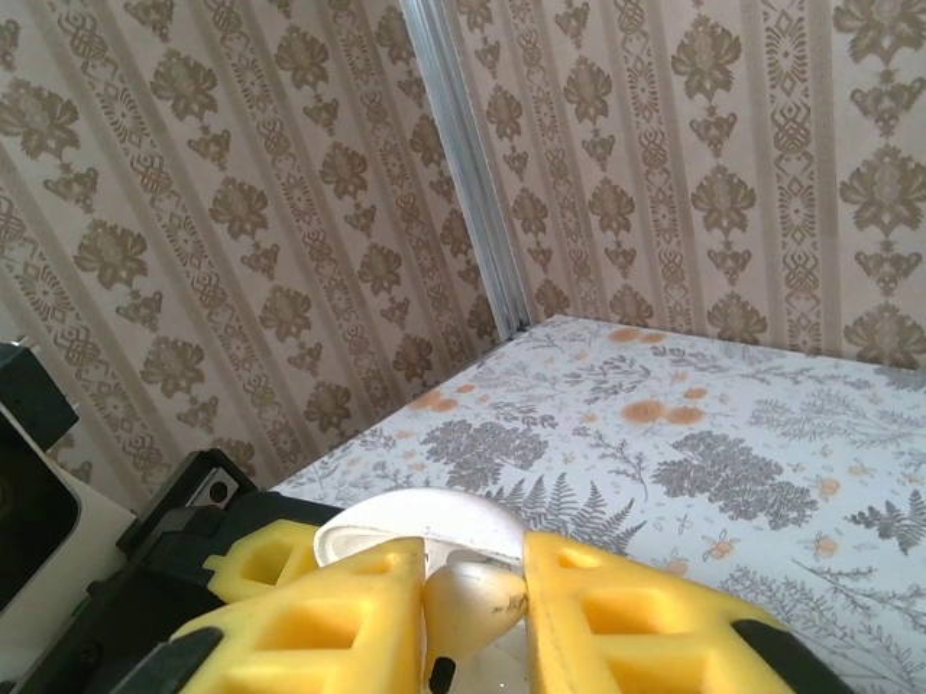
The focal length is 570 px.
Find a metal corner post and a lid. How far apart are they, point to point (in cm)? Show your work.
Metal corner post: pixel (470, 159), depth ~ 80.8 cm
Lid: pixel (420, 521), depth ~ 10.3 cm
Gap across the image ~ 30.0 cm
Depth gap = 80.8 - 10.3 = 70.5 cm
Distance = sqrt(gap across the image**2 + depth gap**2) = sqrt(30.0**2 + 70.5**2) = 76.6 cm
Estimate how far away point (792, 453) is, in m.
0.446
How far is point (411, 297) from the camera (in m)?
0.808
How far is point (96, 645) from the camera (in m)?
0.120
